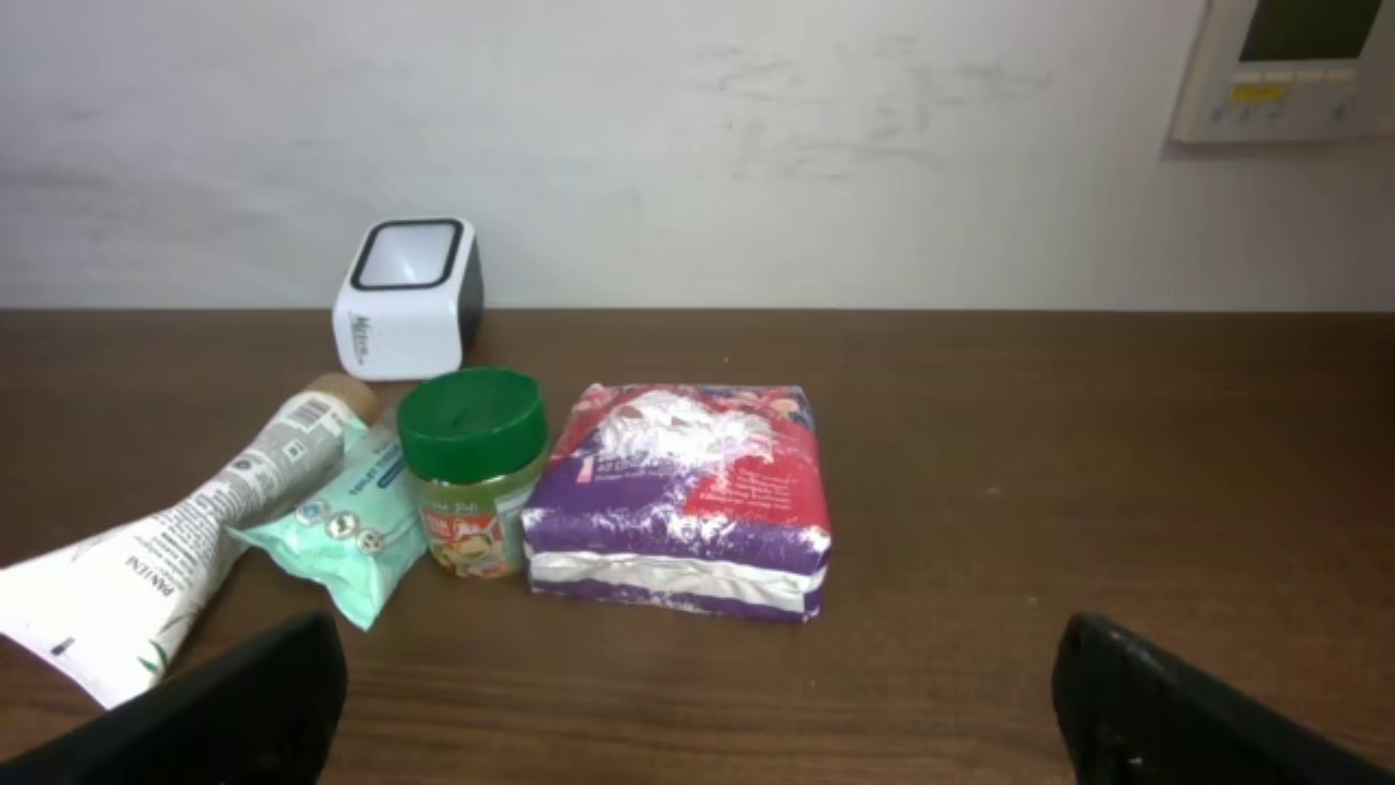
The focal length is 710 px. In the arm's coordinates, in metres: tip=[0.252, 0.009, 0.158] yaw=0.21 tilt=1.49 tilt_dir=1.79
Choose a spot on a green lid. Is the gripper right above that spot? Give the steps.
Green lid: pixel (471, 424)
Going straight down, the gripper lands: below the picture
Error right in the picture ≈ -0.100 m
Error up in the picture ≈ 0.195 m
Picture right, in the arm's axes = (cos(yaw), sin(yaw)) = (cos(0.21), sin(0.21)) = (0.978, 0.208)
Picture up, in the arm's axes = (-sin(yaw), cos(yaw)) = (-0.208, 0.978)
Move = error right · picture right + error up · picture up = -0.100 · (0.978, 0.208) + 0.195 · (-0.208, 0.978) = (-0.138, 0.170) m
Target = tip + move = (0.252, 0.009) + (-0.138, 0.170) = (0.114, 0.179) m
Length of the move = √((-0.138)² + 0.170²) = 0.219 m
Lined up (within 0.02 m)? 0.219 ≥ 0.02, so no
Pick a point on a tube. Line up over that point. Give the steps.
Tube: pixel (103, 598)
Going straight down, the gripper lands: below the picture
Error right in the picture ≈ -0.237 m
Error up in the picture ≈ 0.134 m
Picture right, in the arm's axes = (cos(yaw), sin(yaw)) = (cos(0.21), sin(0.21)) = (0.978, 0.208)
Picture up, in the arm's axes = (-sin(yaw), cos(yaw)) = (-0.208, 0.978)
Move = error right · picture right + error up · picture up = -0.237 · (0.978, 0.208) + 0.134 · (-0.208, 0.978) = (-0.260, 0.082) m
Target = tip + move = (0.252, 0.009) + (-0.260, 0.082) = (-0.008, 0.091) m
Length of the move = √((-0.260)² + 0.082²) = 0.273 m
Lined up before moving (within 0.02 m)? 0.273 ≥ 0.02, so no
